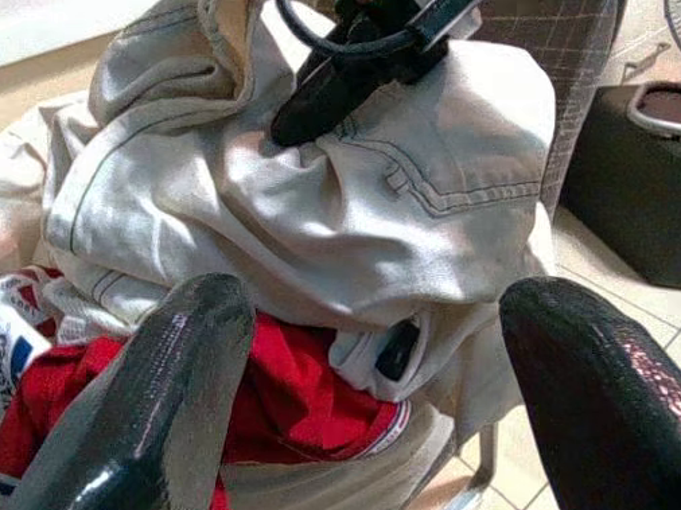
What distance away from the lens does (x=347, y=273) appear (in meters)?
0.262

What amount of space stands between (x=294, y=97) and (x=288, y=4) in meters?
0.058

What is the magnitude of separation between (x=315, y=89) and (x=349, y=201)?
62 mm

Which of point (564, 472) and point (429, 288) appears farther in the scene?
point (429, 288)

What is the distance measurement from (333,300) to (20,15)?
42.3 centimetres

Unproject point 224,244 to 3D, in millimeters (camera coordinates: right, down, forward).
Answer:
(-60, -6, 278)

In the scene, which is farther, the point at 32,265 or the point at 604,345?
the point at 32,265

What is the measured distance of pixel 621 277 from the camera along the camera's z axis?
129.4 centimetres

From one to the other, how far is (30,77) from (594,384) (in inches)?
22.28

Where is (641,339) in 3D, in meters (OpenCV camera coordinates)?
(0.040, 0.011, 0.074)

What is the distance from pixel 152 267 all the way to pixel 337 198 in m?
0.104

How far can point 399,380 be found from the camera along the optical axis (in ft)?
0.941

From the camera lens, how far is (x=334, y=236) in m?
0.251

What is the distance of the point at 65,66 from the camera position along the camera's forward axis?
20.33 inches

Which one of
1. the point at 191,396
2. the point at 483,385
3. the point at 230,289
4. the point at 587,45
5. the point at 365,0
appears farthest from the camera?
the point at 587,45

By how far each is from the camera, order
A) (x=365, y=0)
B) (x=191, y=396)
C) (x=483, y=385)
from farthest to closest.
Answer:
(x=483, y=385) > (x=365, y=0) > (x=191, y=396)

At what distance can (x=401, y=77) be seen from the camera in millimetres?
273

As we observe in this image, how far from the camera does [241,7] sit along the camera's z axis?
0.934 feet

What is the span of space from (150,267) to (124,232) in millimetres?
24

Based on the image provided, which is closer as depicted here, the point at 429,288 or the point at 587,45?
the point at 429,288

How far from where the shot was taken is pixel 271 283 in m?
0.278

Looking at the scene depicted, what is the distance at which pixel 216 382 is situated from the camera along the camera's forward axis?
80 mm

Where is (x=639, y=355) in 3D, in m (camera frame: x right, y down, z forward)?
(0.038, 0.013, 0.070)
